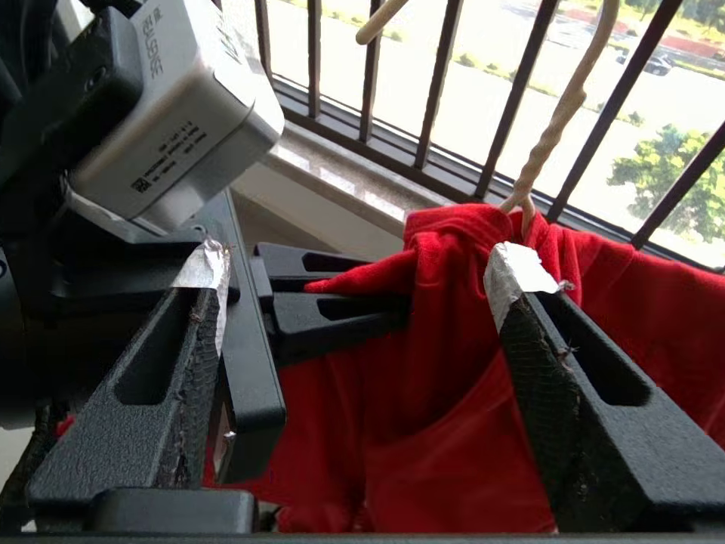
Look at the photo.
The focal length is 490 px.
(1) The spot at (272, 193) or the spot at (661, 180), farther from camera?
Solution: The spot at (272, 193)
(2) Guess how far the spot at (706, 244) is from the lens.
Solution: 81.4 cm
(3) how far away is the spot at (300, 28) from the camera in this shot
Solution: 94.5 cm
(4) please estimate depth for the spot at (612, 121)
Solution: 72.1 cm
